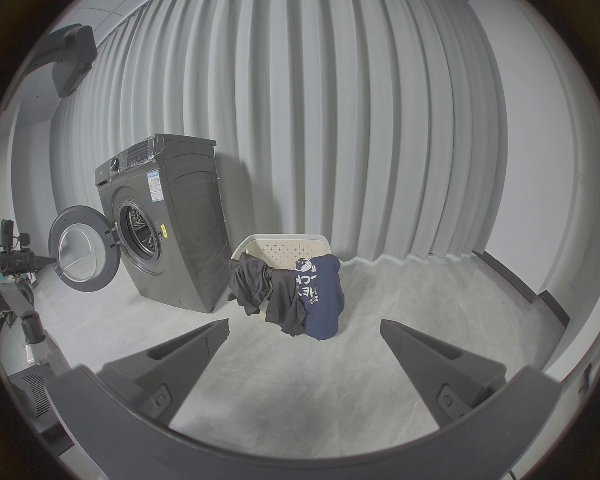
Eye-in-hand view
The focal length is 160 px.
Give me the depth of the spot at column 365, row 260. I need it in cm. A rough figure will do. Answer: It's about 117cm away.
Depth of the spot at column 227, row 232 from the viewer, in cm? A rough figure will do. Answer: The depth is 105cm.
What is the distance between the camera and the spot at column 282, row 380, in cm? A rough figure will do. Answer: Around 47cm.
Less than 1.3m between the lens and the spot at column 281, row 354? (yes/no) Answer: yes
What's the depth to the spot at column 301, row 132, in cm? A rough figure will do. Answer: Maybe 83cm.
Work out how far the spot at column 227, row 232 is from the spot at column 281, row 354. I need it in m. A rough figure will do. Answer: That's roughly 0.81m.
